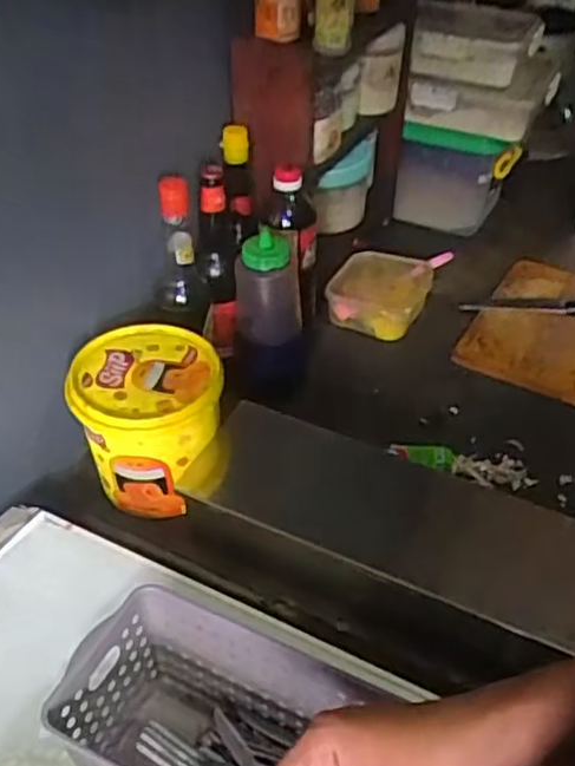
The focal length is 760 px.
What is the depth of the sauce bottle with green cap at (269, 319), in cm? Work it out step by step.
Opposite edges: (263, 226), (273, 392)
Physical span ~ 21.5 cm
Apparent span = sqrt((273 - 263)**2 + (392 - 226)**2) = 166 px
Distance from the camera = focal length * physical span / apparent span = 760 * 21.5 / 166 = 98.4 cm
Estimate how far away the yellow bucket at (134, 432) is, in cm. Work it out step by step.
Opposite edges: (145, 323), (145, 517)
Physical span ~ 22.5 cm
Apparent span = 517 - 323 = 194 px
Distance from the camera = focal length * physical span / apparent span = 760 * 22.5 / 194 = 88.1 cm
